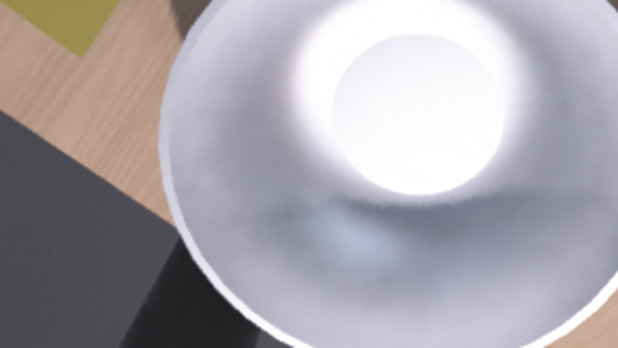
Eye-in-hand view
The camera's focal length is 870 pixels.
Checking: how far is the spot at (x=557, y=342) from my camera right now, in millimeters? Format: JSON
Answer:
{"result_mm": 344}
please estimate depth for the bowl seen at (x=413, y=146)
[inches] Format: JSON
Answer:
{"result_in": 12.2}
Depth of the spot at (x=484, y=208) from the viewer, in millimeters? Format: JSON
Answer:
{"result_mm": 315}
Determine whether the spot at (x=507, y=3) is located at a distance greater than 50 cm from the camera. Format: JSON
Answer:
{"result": false}
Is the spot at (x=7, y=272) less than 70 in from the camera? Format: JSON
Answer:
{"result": true}
